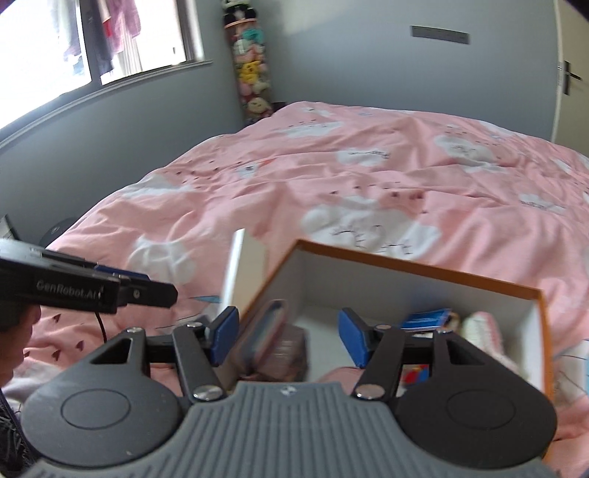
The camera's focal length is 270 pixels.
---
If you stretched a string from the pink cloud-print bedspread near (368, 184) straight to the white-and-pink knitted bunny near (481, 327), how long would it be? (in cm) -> Best guess: 36.6 cm.
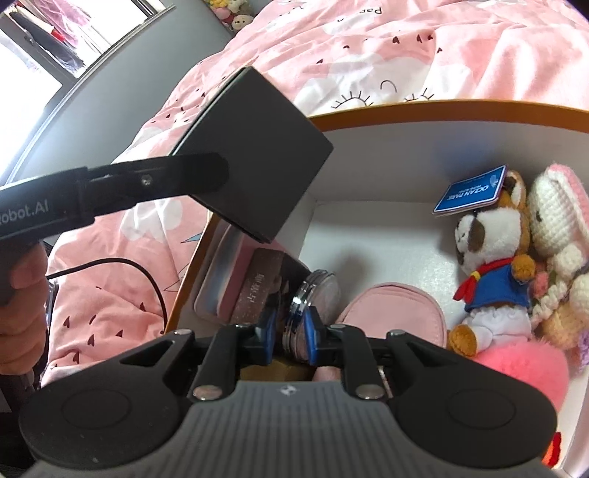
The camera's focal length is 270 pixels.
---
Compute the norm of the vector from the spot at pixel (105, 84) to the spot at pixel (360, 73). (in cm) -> Close to 157.9 cm.
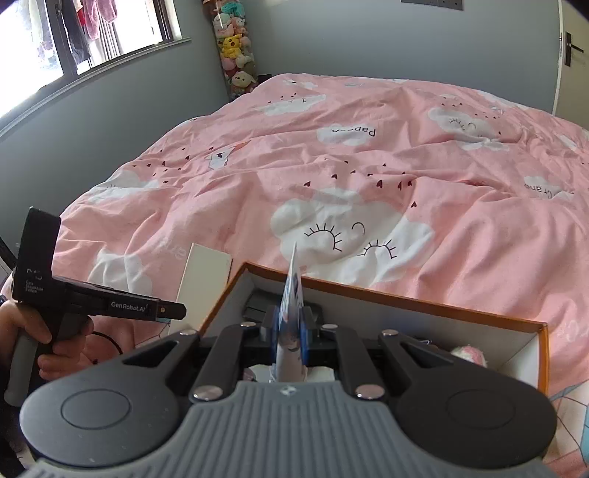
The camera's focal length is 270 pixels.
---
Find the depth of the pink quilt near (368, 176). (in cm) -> Close to 43.3 cm.
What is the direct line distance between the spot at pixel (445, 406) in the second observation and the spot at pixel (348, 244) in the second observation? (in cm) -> roughly 21.1 cm
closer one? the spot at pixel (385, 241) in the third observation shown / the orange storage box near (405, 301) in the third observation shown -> The orange storage box near (405, 301) in the third observation shown sits closer.
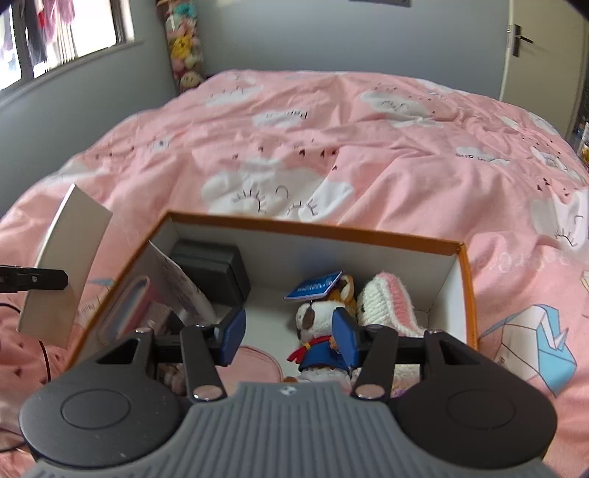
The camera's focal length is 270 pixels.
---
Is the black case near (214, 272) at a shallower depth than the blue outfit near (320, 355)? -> no
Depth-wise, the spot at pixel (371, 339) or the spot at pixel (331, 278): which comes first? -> The spot at pixel (371, 339) is in front.
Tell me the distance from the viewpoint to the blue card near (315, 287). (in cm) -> Approximately 26.3 cm.
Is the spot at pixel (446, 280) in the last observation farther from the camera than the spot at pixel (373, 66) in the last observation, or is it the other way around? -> The spot at pixel (373, 66) in the last observation, by depth.
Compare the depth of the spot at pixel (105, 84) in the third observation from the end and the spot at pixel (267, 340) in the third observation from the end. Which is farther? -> The spot at pixel (105, 84) in the third observation from the end.
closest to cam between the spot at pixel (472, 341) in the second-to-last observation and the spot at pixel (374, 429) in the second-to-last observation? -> The spot at pixel (374, 429) in the second-to-last observation is closer.
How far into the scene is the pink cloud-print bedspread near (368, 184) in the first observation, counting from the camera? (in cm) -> Estimated at 52.3 cm.
